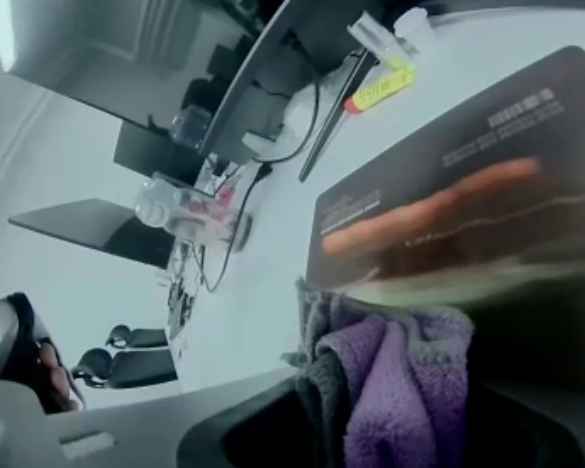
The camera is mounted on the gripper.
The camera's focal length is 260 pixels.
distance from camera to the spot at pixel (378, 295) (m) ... 0.147
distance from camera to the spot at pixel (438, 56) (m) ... 0.165
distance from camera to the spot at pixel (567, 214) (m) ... 0.062
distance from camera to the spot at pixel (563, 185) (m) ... 0.065
